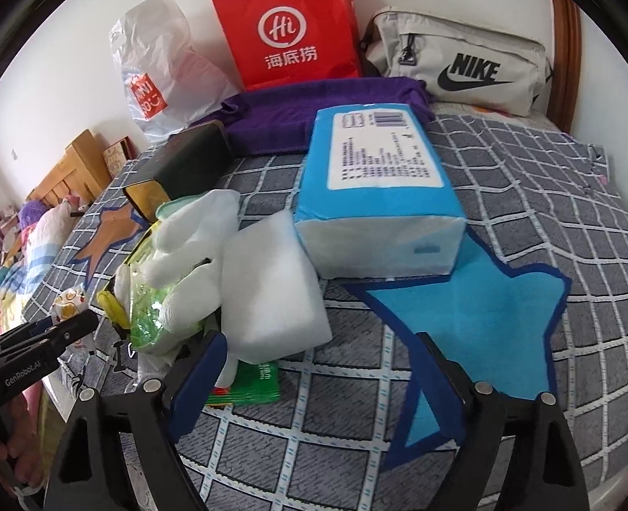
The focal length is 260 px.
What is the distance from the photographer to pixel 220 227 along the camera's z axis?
149mm

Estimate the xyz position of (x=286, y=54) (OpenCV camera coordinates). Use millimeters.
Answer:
(-51, -357, 347)

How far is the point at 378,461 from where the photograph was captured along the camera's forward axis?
0.090 m

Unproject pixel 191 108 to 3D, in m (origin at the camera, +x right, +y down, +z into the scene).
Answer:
(-0.237, -0.287, 0.394)

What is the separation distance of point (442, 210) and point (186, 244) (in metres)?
0.126

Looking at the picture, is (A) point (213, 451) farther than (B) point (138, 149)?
No

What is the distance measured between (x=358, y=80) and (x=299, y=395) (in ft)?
1.457

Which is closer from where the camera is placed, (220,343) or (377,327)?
(220,343)

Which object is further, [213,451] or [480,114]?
[480,114]

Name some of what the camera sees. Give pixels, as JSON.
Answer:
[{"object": "red paper bag", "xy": [288, 37]}, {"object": "crinkled plastic bag", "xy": [160, 66]}]

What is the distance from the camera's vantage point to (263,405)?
0.122m

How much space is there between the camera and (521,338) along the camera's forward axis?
105 mm

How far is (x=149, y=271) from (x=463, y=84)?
0.471 m

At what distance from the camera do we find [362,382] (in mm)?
120

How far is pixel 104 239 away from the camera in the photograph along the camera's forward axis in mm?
271

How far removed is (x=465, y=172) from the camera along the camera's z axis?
20.6 cm

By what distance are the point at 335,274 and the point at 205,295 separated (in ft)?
0.258

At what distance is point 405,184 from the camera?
0.125m
